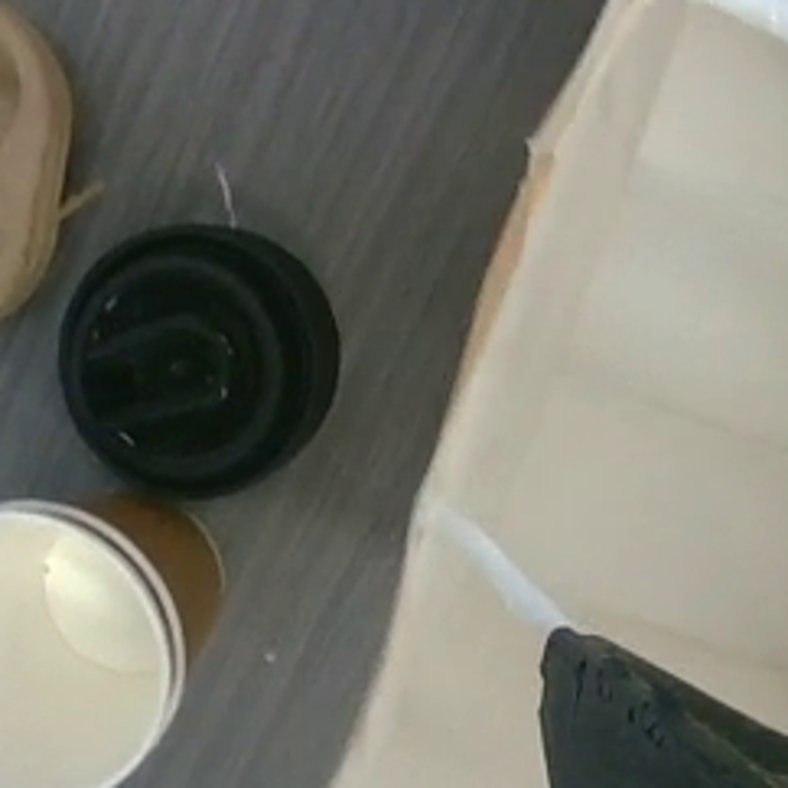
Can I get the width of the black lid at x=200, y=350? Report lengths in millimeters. My estimate is 89 mm.
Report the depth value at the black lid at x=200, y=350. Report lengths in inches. 15.8 in.
